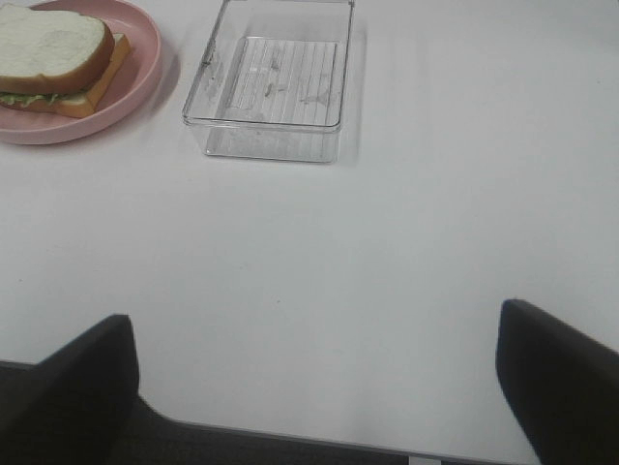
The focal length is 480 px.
Query: Quick one: depth of the spot at pixel (294, 183)?
1. 16.7 inches
2. 11.4 inches
Result: 1
Query: Quick one: depth of the spot at pixel (511, 183)?
1. 16.3 inches
2. 9.1 inches
3. 5.0 inches
Result: 1
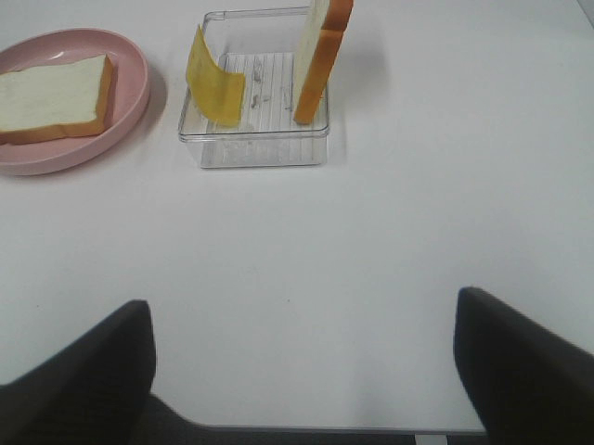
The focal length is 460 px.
Query: Quick one: depth of the spot at pixel (102, 222)?
1. 16.5 inches
2. 30.6 inches
Result: 1
Query: Quick one: depth of the spot at pixel (279, 228)?
1. 5.2 inches
2. 15.8 inches
3. 3.0 inches
4. 9.1 inches
Result: 2
